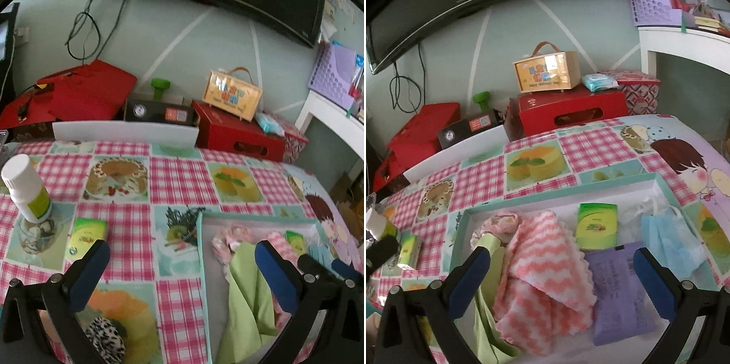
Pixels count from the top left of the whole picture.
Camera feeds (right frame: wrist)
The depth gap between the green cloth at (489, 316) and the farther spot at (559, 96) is 37.2 cm.
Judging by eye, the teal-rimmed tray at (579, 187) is 22.2 cm from the camera.
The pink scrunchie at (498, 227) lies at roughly 19.8 cm from the camera.
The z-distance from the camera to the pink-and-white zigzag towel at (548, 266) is 12.9 cm.
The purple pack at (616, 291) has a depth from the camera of 12.6 cm.
